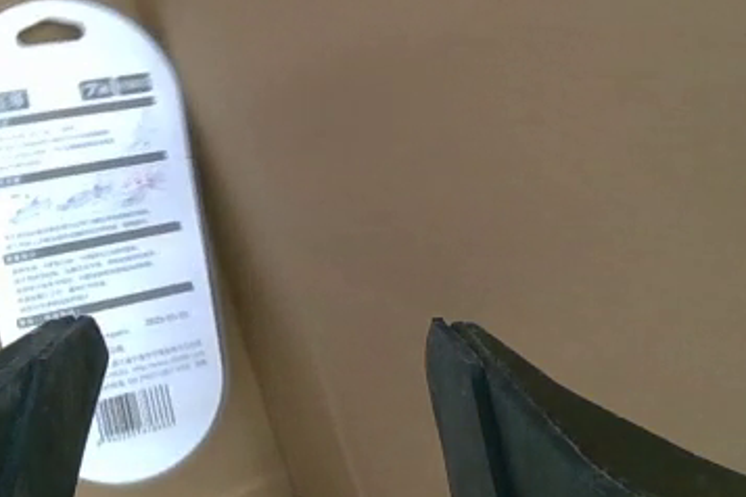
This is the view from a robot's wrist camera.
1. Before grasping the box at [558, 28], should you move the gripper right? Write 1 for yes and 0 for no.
1
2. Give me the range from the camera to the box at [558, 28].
About 177 mm.
